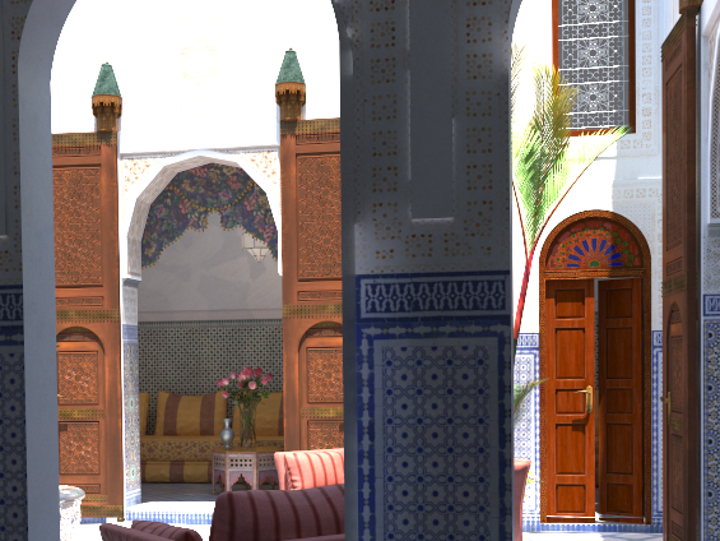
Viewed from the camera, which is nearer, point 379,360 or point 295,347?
point 379,360

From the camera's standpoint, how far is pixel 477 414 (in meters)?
2.19

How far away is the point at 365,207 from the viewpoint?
2.26 m

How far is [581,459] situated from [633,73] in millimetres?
2289

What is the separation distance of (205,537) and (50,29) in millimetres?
4545

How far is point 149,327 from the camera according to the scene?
9.58 meters

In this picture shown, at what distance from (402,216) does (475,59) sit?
13.1 inches

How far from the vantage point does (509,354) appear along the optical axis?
2192mm

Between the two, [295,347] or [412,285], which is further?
[295,347]

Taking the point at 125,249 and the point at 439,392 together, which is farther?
the point at 125,249

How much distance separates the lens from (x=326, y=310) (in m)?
6.91

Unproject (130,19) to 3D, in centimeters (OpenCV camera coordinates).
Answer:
(-147, -159, 734)

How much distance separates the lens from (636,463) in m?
6.63

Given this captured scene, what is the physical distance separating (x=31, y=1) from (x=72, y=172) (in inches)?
195

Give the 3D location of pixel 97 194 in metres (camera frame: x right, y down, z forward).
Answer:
(-1.69, -0.48, 7.22)

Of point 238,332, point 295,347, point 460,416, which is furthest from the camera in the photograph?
point 238,332

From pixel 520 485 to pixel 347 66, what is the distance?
342 cm

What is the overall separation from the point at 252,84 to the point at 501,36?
5.06 metres

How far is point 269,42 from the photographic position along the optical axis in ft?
23.5

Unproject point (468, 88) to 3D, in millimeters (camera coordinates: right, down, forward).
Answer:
(210, -350, 2248)

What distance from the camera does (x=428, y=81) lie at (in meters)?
2.26

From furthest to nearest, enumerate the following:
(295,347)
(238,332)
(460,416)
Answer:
(238,332) → (295,347) → (460,416)

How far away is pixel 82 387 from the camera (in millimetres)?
7129
